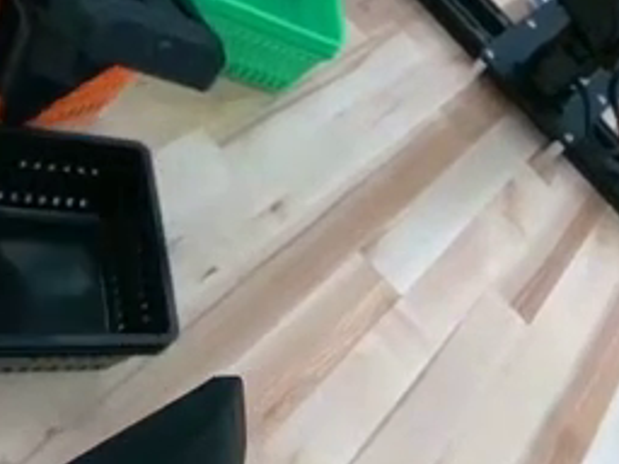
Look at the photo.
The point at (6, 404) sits 38 centimetres from the camera.
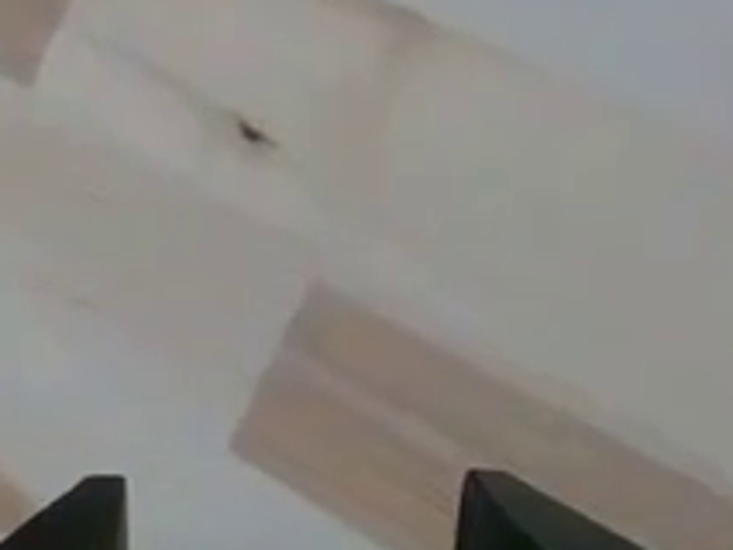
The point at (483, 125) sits 21 centimetres from the camera.
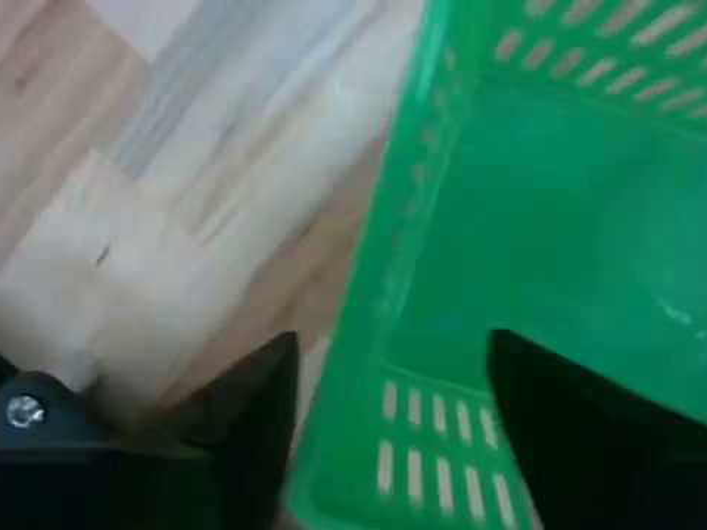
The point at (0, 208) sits 14 centimetres from the camera.
